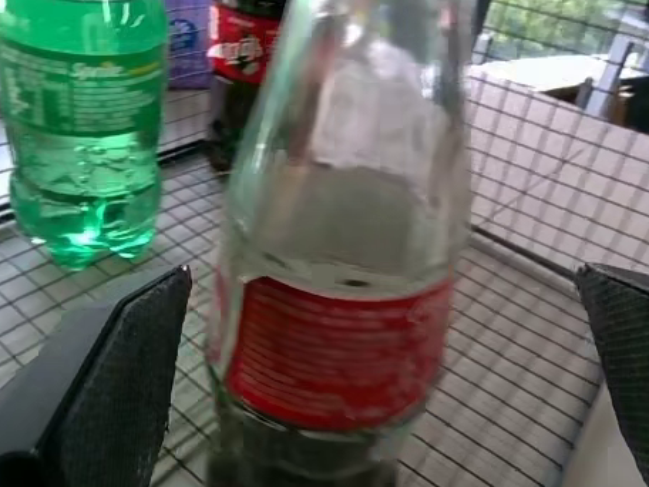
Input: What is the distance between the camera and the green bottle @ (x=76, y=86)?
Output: 0.197 m
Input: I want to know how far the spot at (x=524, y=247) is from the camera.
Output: 0.305 m
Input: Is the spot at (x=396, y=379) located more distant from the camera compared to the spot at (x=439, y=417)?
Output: No
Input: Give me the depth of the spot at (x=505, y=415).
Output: 0.213 m
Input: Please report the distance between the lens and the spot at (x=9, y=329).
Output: 0.214 m
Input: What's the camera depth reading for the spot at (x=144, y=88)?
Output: 0.212 m
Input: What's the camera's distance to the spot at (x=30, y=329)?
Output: 0.216 m
